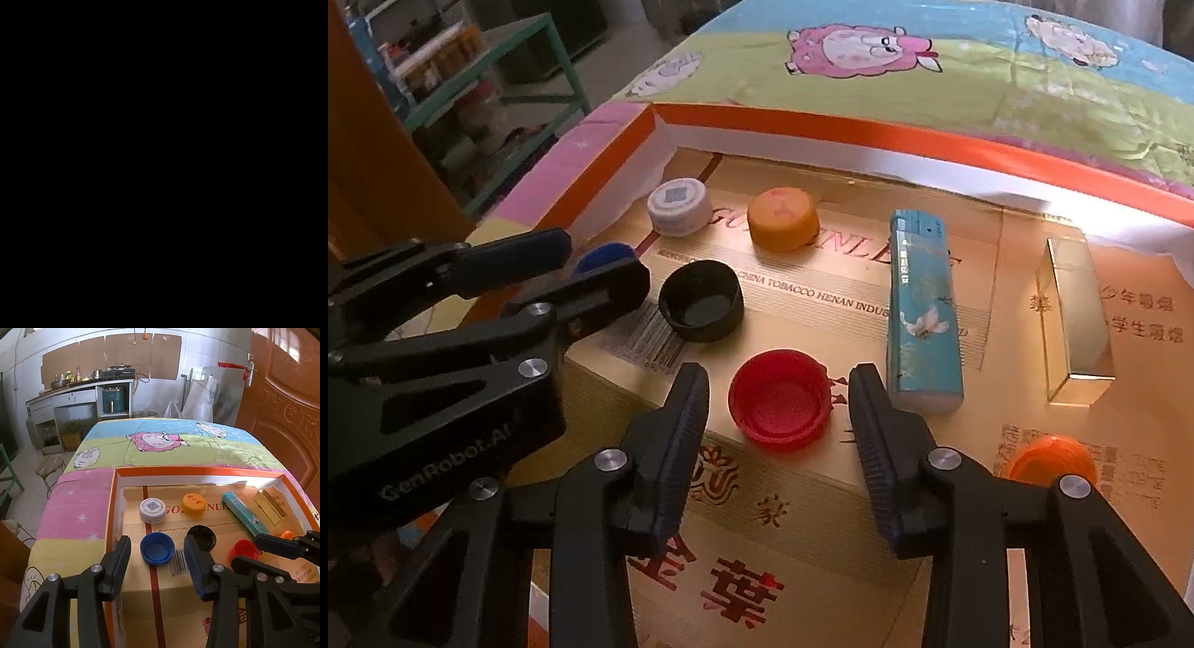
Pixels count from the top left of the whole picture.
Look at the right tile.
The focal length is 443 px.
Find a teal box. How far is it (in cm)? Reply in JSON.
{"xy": [923, 309], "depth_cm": 13.8}
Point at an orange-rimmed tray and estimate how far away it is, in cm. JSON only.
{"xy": [941, 144], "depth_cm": 17.3}
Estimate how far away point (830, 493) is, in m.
0.117
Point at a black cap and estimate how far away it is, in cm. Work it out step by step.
Position in the image: (701, 302)
Opposite edges: (658, 310), (742, 292)
Size in pixels = √((742 - 658)² + (310 - 292)²) = 86 px
Actual size ≈ 3.1 cm
Depth = focal length × actual size / size in pixels = 443 × 3.1 / 86 = 16.0 cm
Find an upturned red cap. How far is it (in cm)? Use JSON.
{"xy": [779, 408], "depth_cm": 13.2}
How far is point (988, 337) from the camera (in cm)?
14.1
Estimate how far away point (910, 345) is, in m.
0.130
